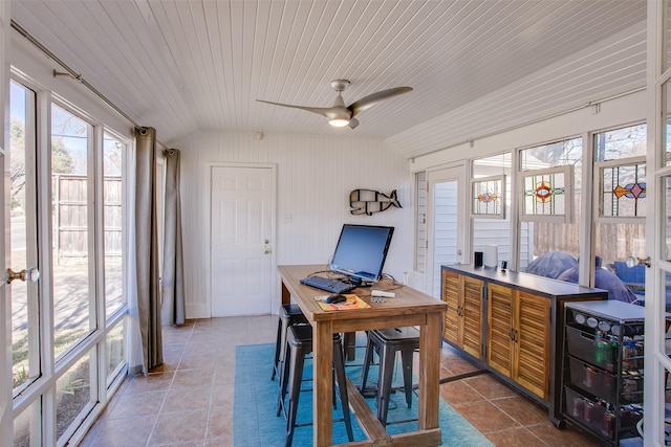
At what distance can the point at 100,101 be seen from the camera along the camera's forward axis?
2434mm

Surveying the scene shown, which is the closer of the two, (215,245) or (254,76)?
(254,76)

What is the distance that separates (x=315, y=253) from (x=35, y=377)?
3.48 m

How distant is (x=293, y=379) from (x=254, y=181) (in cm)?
324

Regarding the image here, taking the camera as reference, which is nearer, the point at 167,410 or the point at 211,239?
the point at 167,410

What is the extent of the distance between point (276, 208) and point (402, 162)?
196 cm

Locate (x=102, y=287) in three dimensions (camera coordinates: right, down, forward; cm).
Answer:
(-164, 45, 255)

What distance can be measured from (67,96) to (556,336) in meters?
3.29

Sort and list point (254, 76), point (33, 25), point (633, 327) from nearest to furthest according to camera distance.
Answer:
point (33, 25) < point (633, 327) < point (254, 76)

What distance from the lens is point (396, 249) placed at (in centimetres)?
534

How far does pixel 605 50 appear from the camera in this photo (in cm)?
220

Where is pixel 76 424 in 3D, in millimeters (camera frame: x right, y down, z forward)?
(-1625, 1261, 2277)

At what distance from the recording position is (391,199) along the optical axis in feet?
17.2

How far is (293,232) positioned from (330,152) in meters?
1.24

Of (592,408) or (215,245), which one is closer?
(592,408)

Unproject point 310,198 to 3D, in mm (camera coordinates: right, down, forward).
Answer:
(-340, -348, 5023)

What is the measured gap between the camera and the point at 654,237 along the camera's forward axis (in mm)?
1218

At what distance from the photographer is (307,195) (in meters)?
5.02

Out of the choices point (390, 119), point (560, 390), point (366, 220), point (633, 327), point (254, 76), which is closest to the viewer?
point (633, 327)

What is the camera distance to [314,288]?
233cm

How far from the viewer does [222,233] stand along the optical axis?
4797 mm

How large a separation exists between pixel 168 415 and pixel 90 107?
2.12 meters

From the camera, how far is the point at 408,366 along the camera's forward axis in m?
2.47
